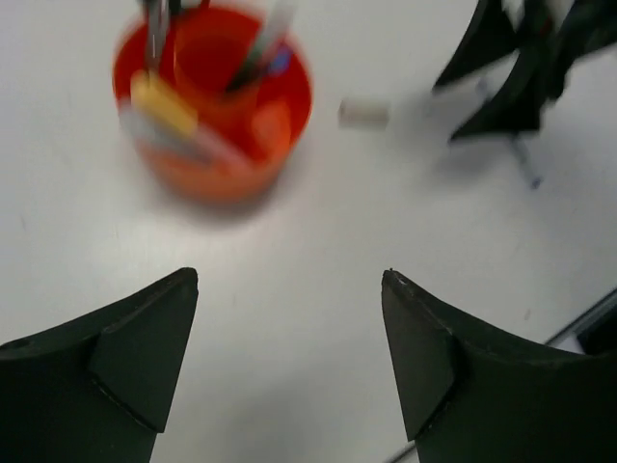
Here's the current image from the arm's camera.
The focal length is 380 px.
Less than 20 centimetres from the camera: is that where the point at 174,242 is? no
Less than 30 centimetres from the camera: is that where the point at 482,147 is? no
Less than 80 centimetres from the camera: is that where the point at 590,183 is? yes
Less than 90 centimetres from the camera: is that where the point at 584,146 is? yes
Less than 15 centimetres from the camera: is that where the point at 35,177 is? no
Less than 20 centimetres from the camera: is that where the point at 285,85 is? no
